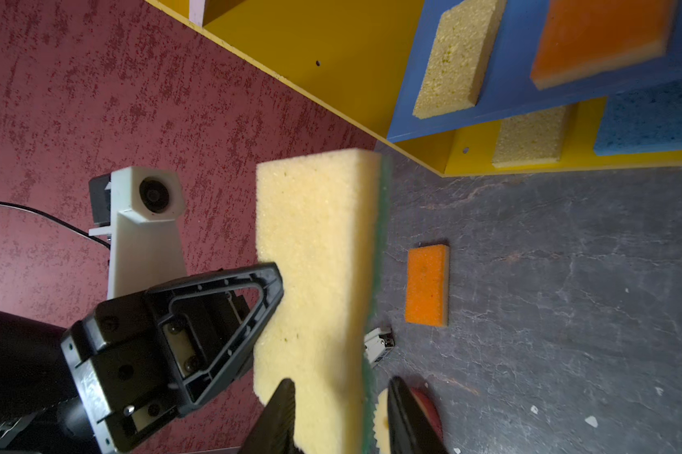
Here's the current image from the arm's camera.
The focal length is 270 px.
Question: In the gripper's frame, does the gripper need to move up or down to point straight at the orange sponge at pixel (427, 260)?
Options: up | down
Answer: down

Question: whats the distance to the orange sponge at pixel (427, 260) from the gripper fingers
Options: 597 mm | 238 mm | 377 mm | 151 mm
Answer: 377 mm

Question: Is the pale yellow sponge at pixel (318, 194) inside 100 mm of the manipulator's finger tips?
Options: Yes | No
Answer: Yes

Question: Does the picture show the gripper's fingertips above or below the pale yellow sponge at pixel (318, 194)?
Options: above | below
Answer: below

